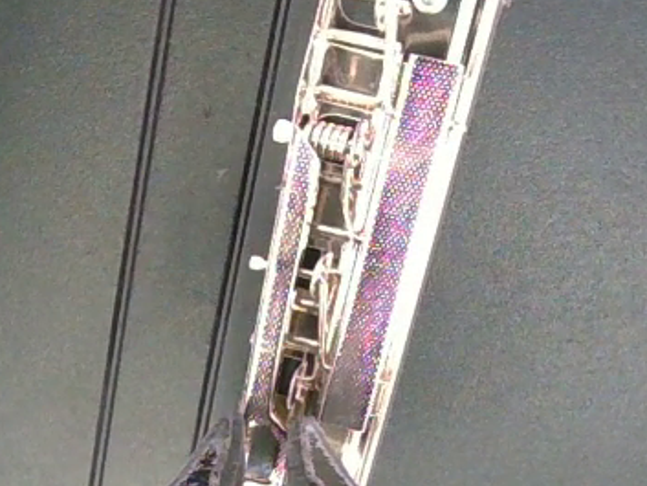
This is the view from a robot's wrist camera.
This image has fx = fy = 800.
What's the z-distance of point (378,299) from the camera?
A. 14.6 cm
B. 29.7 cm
A
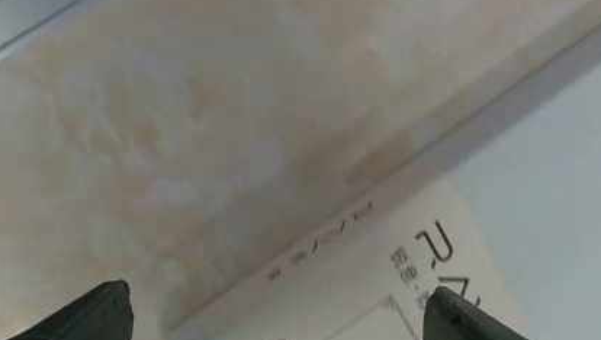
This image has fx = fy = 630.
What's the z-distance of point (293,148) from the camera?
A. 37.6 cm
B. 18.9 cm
B
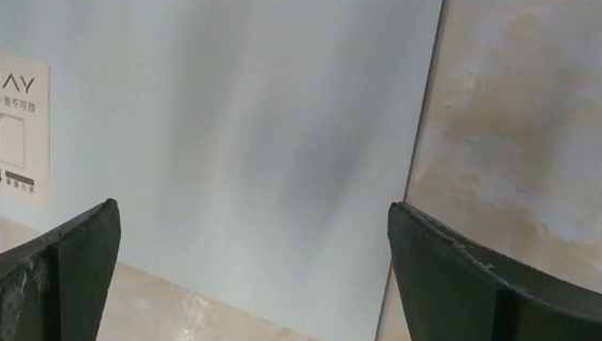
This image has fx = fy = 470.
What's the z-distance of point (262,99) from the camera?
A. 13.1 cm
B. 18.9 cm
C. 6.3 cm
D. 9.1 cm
B
